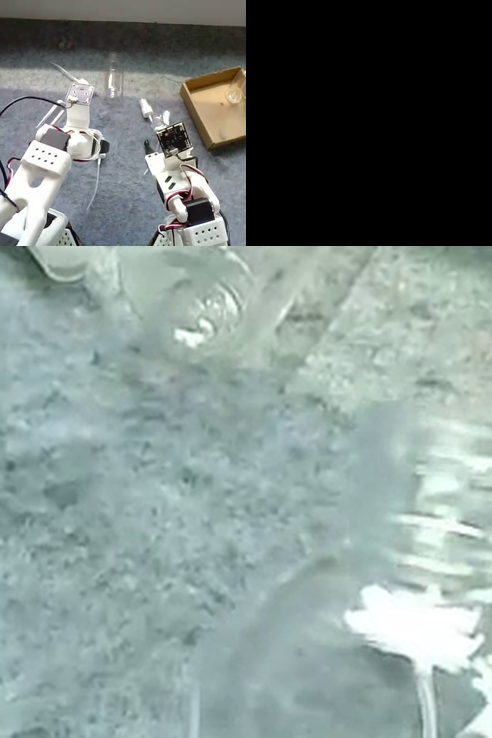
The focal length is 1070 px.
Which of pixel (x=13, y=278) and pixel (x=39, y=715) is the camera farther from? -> pixel (x=13, y=278)
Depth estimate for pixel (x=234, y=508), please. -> about 259 millimetres
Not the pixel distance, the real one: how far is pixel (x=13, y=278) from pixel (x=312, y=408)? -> about 90 millimetres
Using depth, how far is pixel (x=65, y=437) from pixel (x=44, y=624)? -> about 53 millimetres
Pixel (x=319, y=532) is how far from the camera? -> about 257 millimetres
